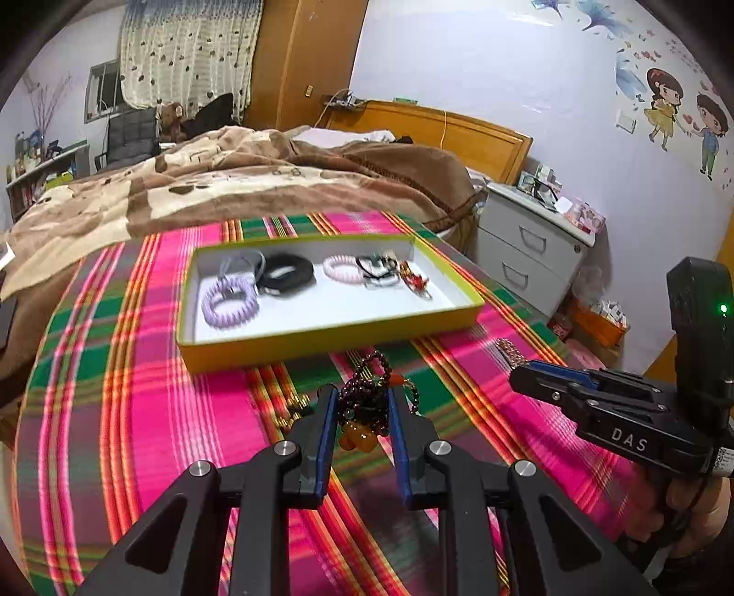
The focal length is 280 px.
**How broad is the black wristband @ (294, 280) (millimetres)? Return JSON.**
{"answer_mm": 51}

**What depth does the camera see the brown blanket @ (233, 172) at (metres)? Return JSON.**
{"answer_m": 0.803}

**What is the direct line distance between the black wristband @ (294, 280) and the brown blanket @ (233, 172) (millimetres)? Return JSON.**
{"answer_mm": 804}

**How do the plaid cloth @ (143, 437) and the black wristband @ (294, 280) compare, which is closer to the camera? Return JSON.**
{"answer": "plaid cloth"}

